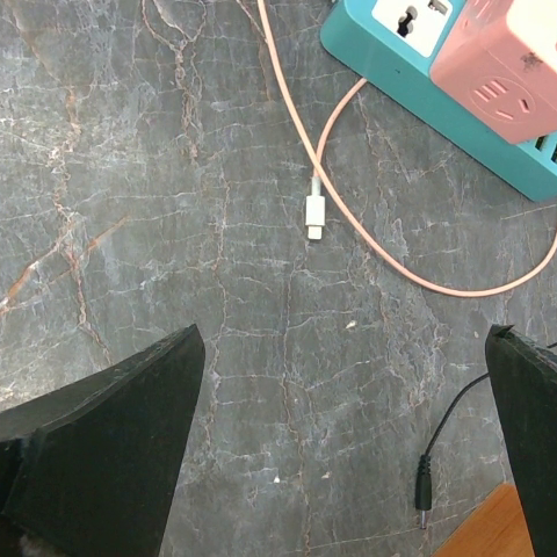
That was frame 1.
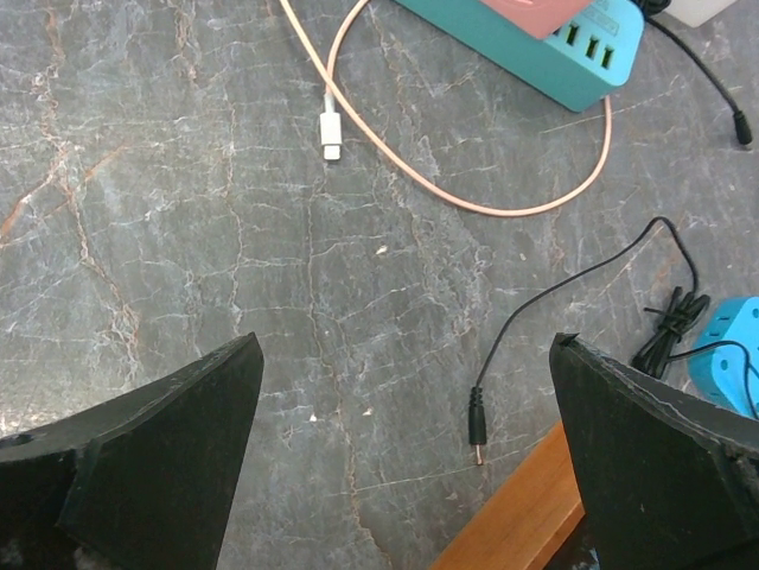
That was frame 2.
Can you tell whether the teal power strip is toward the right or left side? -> right
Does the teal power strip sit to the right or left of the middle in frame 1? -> right
